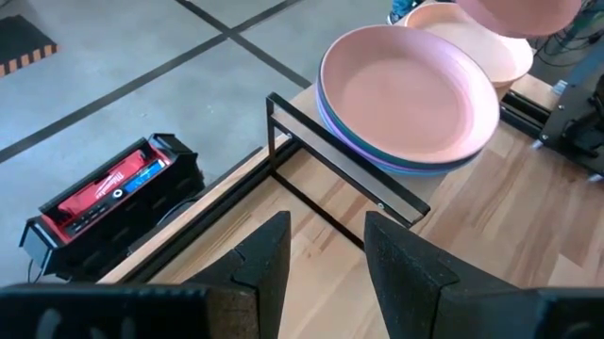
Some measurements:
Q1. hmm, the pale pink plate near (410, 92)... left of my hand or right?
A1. right

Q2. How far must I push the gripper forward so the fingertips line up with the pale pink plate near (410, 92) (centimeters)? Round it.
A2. 27

